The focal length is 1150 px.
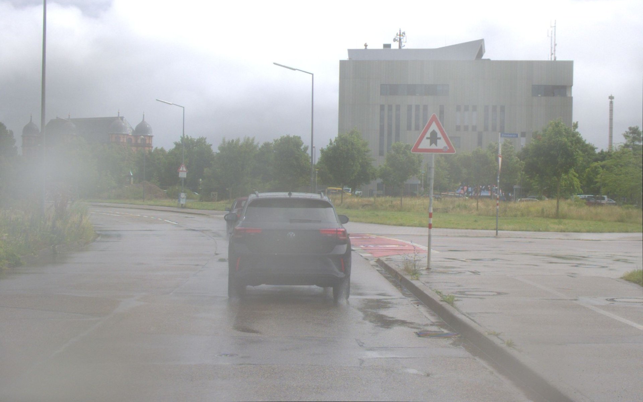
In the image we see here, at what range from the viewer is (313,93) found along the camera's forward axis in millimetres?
21046

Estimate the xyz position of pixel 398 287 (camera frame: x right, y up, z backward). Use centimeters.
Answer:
(131, -149, -1893)

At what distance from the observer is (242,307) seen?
15.6m

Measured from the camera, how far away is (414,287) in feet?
62.2

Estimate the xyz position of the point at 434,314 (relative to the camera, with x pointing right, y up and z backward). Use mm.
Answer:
(1519, -1536, -15142)

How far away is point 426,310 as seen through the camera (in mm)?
15605

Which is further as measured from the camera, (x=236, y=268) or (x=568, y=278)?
(x=568, y=278)

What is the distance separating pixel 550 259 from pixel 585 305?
581 cm

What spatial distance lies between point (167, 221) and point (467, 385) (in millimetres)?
7074

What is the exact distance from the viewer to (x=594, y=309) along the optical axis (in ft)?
47.3

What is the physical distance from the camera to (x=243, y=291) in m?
15.6

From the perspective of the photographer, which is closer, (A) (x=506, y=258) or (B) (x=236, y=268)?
(B) (x=236, y=268)

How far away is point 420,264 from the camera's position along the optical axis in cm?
2072

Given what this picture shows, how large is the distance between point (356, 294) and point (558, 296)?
9.44 ft

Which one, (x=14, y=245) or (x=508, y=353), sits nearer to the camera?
(x=508, y=353)

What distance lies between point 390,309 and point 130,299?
3.67m

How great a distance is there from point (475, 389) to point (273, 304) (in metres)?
6.52

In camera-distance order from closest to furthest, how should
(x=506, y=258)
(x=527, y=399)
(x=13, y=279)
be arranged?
1. (x=527, y=399)
2. (x=506, y=258)
3. (x=13, y=279)

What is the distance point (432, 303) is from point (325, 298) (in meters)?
1.74

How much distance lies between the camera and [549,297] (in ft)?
53.1

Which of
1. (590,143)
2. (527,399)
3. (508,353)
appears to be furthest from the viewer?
(590,143)

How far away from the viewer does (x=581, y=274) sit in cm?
2075

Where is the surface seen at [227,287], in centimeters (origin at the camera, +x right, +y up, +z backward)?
(-124, -122, -1547)
